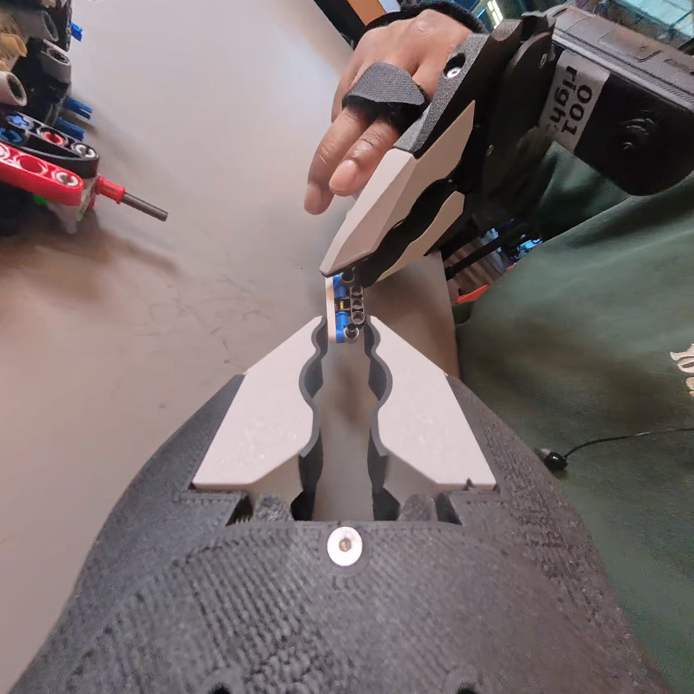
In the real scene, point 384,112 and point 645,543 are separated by 27.8 cm, point to point.
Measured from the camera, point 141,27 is 17.8 cm away.
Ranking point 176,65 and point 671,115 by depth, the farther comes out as point 176,65.
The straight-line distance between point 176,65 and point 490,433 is 27.4 cm.
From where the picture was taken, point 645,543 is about 17.1 cm away.
